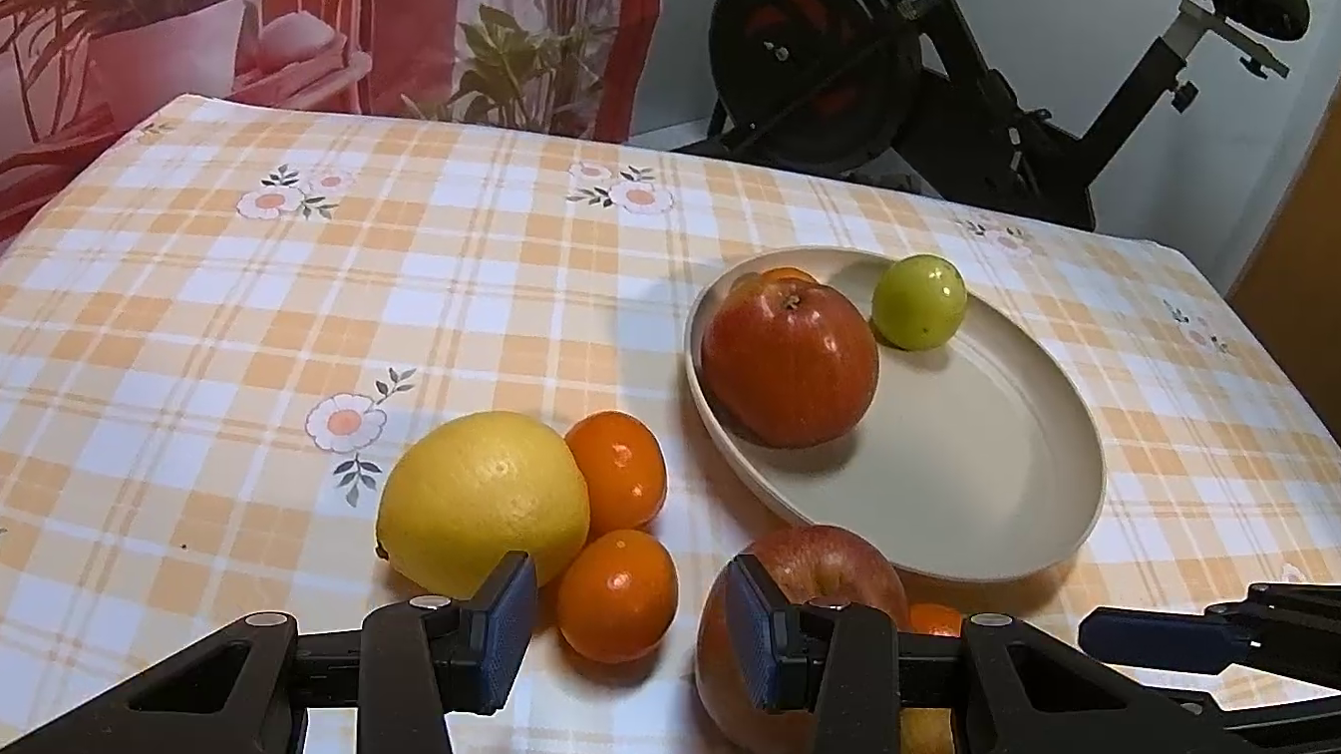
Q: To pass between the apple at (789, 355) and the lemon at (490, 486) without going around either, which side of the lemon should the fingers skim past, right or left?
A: Right.
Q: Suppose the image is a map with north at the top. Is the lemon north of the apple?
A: No.
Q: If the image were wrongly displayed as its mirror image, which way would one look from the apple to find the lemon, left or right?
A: Right.
